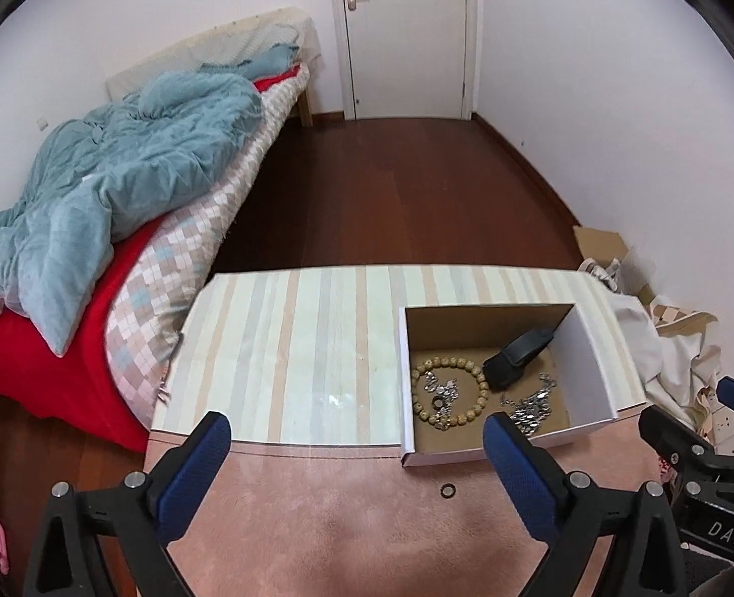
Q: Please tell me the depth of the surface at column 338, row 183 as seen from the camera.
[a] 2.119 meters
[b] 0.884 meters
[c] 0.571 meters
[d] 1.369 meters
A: d
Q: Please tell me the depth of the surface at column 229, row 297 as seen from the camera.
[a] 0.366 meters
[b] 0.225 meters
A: a
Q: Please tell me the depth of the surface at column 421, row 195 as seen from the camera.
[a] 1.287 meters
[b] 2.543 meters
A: a
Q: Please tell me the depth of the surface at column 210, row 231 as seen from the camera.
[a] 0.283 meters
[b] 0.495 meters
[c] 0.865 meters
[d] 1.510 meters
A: b
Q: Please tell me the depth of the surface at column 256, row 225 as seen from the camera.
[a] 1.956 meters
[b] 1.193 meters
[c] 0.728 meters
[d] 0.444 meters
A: b
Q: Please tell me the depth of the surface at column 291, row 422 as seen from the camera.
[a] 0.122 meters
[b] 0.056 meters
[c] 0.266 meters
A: c
